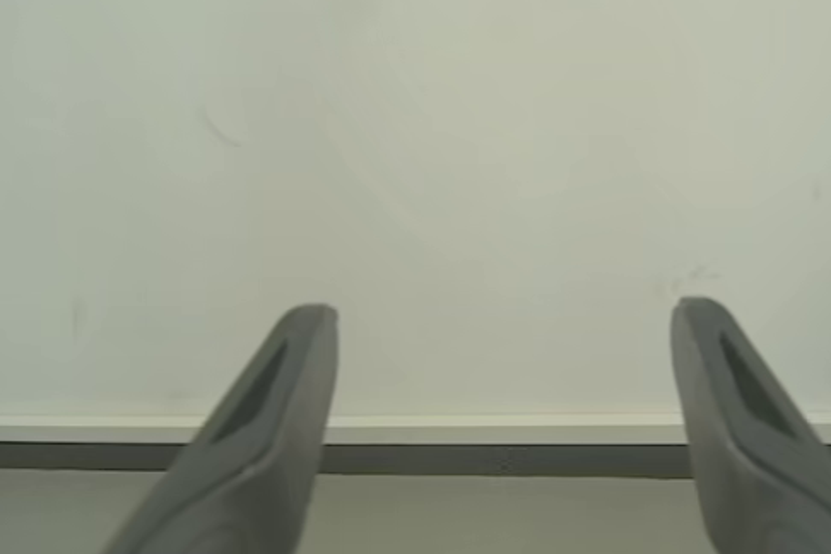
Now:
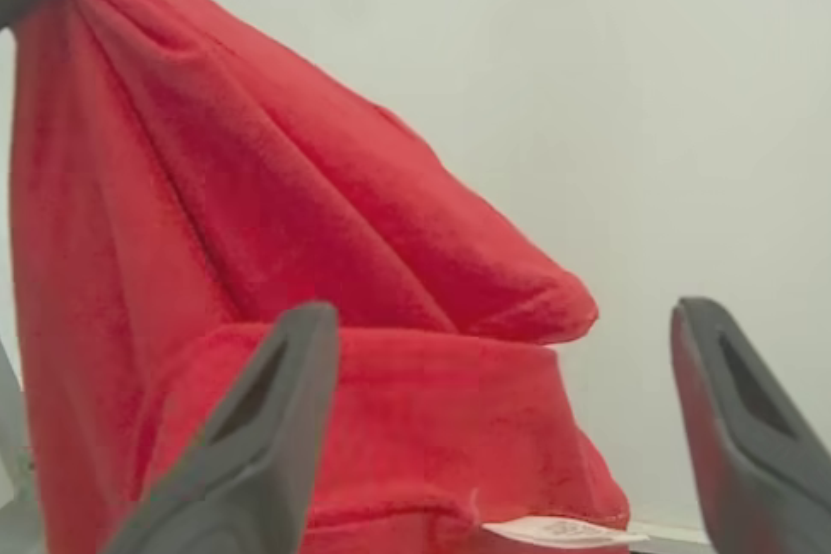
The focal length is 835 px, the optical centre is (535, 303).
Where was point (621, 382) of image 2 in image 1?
[407, 277]
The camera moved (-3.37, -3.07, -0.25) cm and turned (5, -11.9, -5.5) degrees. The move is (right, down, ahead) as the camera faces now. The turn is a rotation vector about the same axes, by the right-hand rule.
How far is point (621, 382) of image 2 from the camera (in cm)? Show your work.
Match in image 1: (407, 277)
Lens distortion: small
Without the rotation = (407, 277) rotated by (-5, 11.9, 5.5) degrees = (581, 346)
Parallax in x = 581 - 621 = -40 px
Pixels from centre = 581 - 535 = 46 px
Depth = (focal length · move right - pixels from centre · move ahead) / parallax = (835 · (-3.37) - 46 · (-0.25)) / (-40) = (-2813.95 - (-11.5)) / (-40) = -2802.45 / (-40) = 70.1 cm
